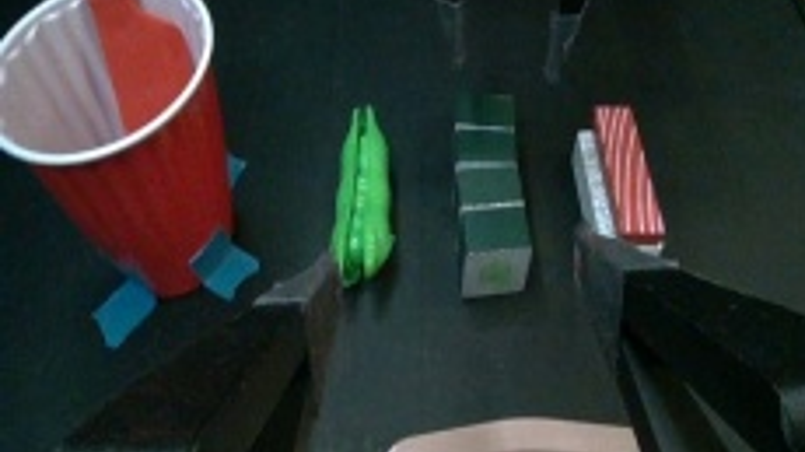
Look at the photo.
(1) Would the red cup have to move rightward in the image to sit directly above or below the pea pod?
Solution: yes
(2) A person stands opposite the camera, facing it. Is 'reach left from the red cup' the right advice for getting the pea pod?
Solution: yes
